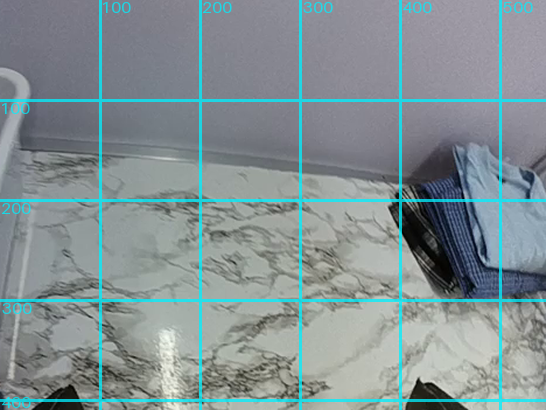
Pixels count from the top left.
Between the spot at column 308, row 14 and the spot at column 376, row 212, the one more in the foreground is the spot at column 308, row 14.
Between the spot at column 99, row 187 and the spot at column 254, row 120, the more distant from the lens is the spot at column 254, row 120.
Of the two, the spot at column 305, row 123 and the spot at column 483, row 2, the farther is the spot at column 305, row 123.
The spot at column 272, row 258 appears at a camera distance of 50 cm.
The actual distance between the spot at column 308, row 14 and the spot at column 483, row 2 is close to 24 cm.
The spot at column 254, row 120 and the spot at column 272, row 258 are 19 cm apart.
